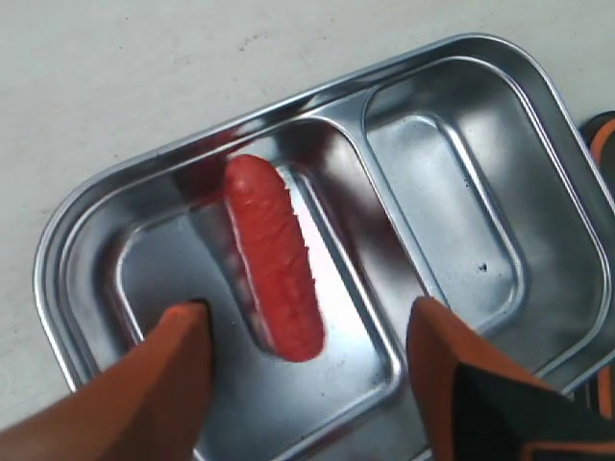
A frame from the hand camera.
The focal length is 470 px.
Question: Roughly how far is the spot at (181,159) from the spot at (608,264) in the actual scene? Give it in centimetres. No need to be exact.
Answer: 19 cm

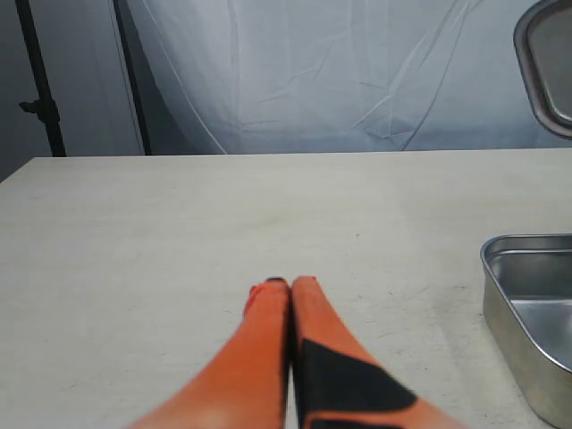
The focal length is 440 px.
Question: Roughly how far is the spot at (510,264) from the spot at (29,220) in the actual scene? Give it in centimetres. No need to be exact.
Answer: 54 cm

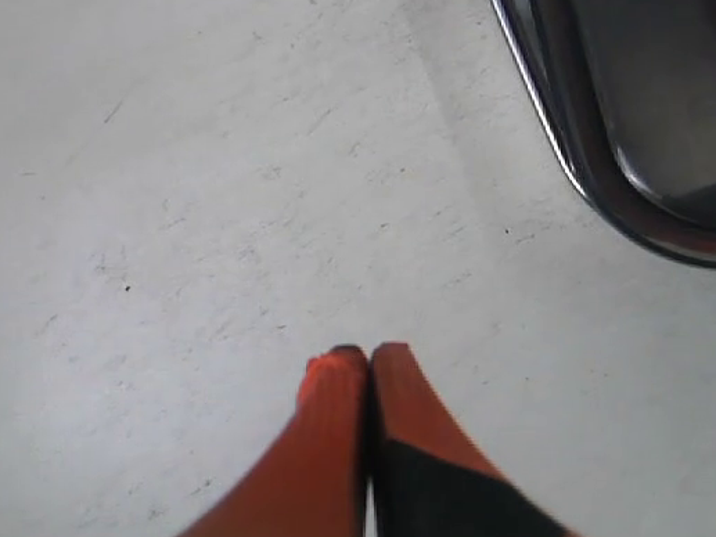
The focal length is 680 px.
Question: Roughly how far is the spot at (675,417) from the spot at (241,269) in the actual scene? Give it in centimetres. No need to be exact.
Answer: 18 cm

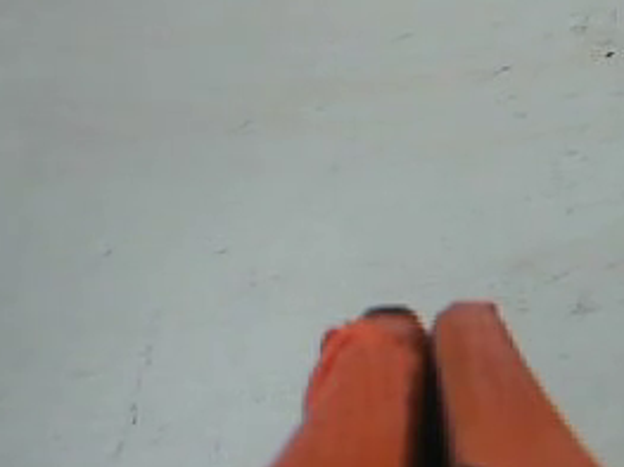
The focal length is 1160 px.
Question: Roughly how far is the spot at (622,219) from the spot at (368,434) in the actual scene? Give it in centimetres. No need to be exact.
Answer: 30 cm

